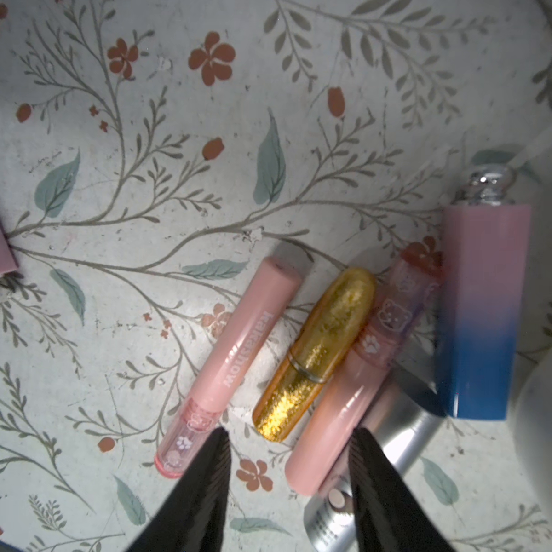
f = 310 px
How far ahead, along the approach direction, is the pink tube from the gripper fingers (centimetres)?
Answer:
roughly 3.6 centimeters
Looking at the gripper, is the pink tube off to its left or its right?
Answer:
left
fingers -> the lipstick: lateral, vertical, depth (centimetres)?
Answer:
right 0.7 centimeters, up 0.8 centimeters, forward 3.0 centimeters
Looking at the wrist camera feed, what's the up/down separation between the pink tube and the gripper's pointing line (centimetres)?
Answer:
up 0.8 centimeters
